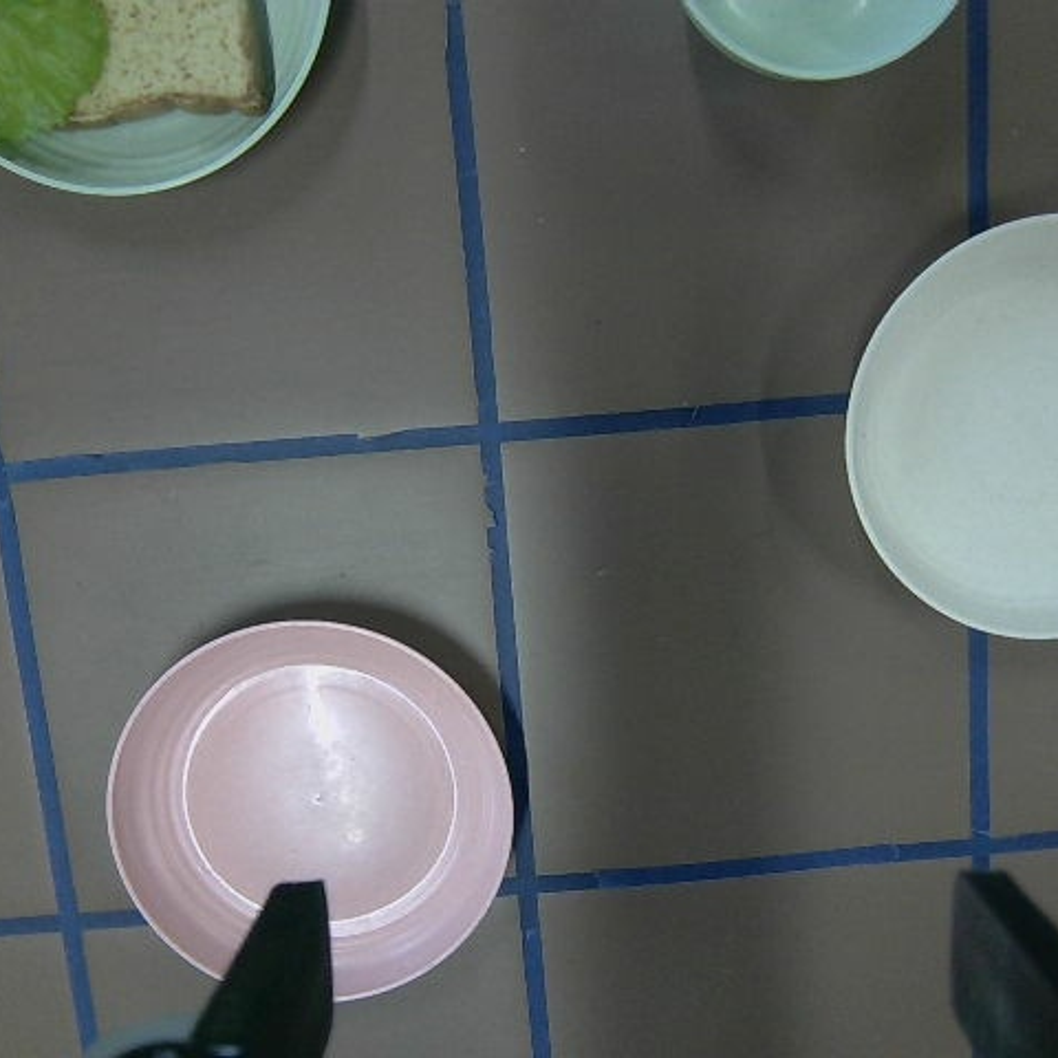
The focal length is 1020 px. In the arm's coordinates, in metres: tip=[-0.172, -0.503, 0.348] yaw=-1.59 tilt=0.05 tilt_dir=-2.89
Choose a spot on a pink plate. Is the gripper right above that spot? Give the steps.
Pink plate: pixel (311, 810)
Where the gripper would land: (569, 534)
Offset right in the picture ~ -0.136 m
Offset up in the picture ~ -0.145 m
Picture right, in the arm's axes = (cos(yaw), sin(yaw)) = (cos(-1.59), sin(-1.59)) = (-0.019, -1.000)
Picture up, in the arm's axes = (-sin(yaw), cos(yaw)) = (1.000, -0.019)
Move = offset right * picture right + offset up * picture up = -0.136 * (-0.019, -1.000) + (-0.145) * (1.000, -0.019) = (-0.142, 0.139) m
New position = tip + move = (-0.172, -0.503) + (-0.142, 0.139) = (-0.314, -0.364) m
Length of the move = sqrt((-0.142)**2 + 0.139**2) = 0.199 m
Lined up (within 0.02 m)? 0.199 >= 0.02, so no
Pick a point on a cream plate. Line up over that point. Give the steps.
Cream plate: pixel (1054, 426)
Where the gripper would land: (569, 534)
Offset right in the picture ~ 0.241 m
Offset up in the picture ~ 0.052 m
Picture right, in the arm's axes = (cos(yaw), sin(yaw)) = (cos(-1.59), sin(-1.59)) = (-0.019, -1.000)
Picture up, in the arm's axes = (-sin(yaw), cos(yaw)) = (1.000, -0.019)
Move = offset right * picture right + offset up * picture up = 0.241 * (-0.019, -1.000) + 0.052 * (1.000, -0.019) = (0.047, -0.242) m
New position = tip + move = (-0.172, -0.503) + (0.047, -0.242) = (-0.125, -0.745) m
Length of the move = sqrt(0.047**2 + (-0.242)**2) = 0.247 m
Already lined up (within 0.02 m)? 0.247 >= 0.02, so no
